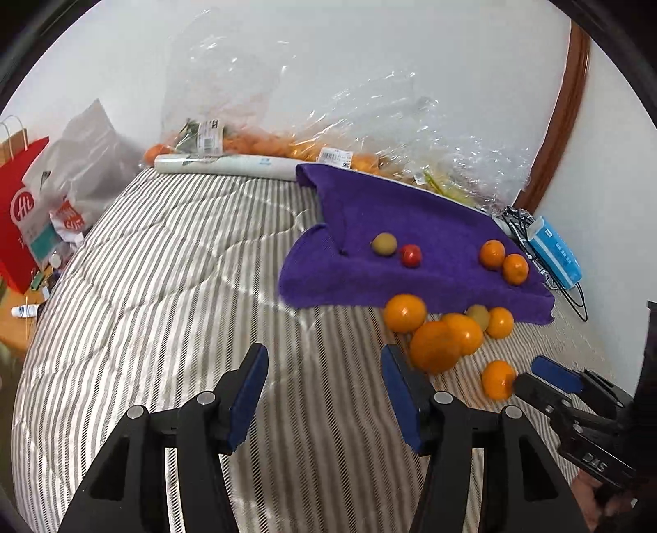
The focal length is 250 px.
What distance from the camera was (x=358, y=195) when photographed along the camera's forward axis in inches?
13.09

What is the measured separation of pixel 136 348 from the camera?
0.134m

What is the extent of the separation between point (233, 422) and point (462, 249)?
354 mm

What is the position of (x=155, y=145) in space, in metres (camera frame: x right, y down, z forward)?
(-0.258, -0.215, 0.283)

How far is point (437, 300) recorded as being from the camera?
210 millimetres

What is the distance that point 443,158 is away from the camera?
1.349ft

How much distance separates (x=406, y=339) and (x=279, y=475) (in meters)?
0.140

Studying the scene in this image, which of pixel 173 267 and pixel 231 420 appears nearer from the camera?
pixel 231 420

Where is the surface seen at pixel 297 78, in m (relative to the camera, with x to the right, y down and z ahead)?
(-0.046, -0.372, 0.342)

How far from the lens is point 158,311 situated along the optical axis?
0.159 metres

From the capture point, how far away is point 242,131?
0.354 m

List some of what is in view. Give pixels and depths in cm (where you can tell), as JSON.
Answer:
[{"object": "purple towel", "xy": [411, 230], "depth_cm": 31.6}, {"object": "red paper bag", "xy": [21, 213]}, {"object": "white roll", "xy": [230, 166], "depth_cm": 31.3}]

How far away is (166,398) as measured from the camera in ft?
0.392

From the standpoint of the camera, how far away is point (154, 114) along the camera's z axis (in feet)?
1.061

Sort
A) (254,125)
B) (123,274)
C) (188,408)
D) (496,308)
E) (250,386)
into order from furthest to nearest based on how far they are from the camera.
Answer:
(254,125), (496,308), (123,274), (250,386), (188,408)

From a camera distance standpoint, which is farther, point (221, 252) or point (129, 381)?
point (221, 252)

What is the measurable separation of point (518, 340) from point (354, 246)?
22.6 cm

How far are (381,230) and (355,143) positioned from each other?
211 mm
